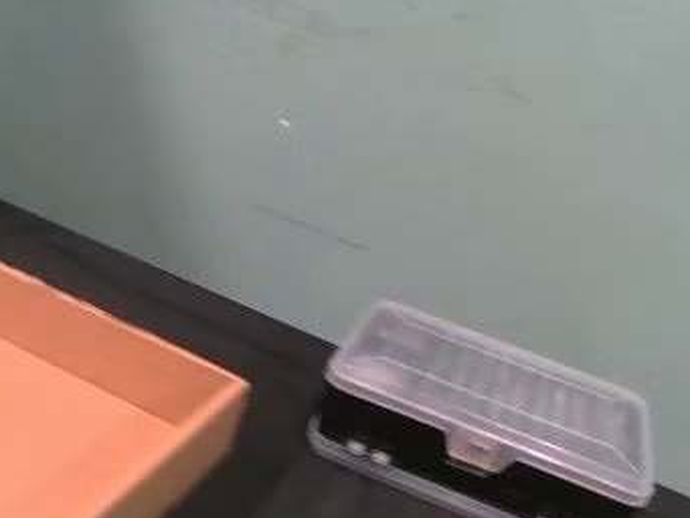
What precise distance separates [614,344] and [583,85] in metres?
0.22

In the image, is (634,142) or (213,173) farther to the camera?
(213,173)

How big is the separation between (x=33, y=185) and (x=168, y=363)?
0.59m

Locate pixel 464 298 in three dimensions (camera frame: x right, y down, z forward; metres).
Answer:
(0.110, 0.037, 0.734)

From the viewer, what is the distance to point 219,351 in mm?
446

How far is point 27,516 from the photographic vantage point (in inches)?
11.85

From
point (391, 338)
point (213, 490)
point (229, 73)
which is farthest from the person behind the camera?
point (229, 73)

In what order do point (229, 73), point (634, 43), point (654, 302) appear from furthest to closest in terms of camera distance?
1. point (229, 73)
2. point (654, 302)
3. point (634, 43)

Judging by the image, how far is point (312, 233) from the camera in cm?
77.3

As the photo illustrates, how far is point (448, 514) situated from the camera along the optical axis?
37.2 centimetres

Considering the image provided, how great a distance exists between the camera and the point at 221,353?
0.44 meters

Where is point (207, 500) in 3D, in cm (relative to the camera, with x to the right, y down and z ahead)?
(-5.9, 10.4, 33.7)

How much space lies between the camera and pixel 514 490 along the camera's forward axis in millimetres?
364

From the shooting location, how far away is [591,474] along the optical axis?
13.80 inches

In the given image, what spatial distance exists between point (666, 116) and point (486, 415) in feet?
1.20

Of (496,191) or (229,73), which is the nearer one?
(496,191)

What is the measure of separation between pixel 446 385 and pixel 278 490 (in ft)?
0.31

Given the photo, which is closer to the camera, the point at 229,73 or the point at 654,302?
the point at 654,302

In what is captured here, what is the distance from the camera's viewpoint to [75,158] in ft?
2.79

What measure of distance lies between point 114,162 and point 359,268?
285mm

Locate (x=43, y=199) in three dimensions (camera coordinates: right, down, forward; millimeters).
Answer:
(-336, -66, 885)

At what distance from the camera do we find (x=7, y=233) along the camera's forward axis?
497 millimetres
